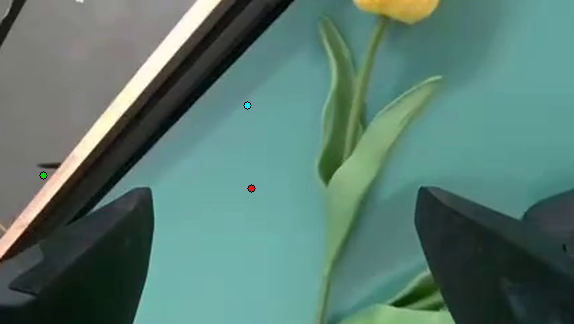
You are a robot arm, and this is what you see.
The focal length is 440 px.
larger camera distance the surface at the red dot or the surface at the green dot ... The surface at the green dot
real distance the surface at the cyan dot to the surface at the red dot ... 44 millimetres
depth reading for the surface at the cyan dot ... 229 millimetres
